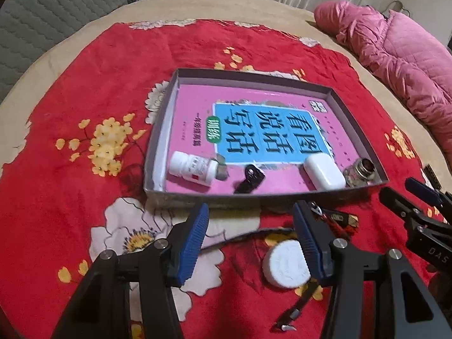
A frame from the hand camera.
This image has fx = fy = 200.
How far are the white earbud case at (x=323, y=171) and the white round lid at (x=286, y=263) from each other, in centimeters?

12 cm

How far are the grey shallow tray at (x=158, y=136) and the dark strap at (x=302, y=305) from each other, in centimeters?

23 cm

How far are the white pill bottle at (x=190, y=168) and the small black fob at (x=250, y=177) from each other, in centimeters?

6 cm

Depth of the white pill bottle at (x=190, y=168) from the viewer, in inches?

7 in

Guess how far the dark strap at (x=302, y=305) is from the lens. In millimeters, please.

137 mm

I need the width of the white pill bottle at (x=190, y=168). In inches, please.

1 in

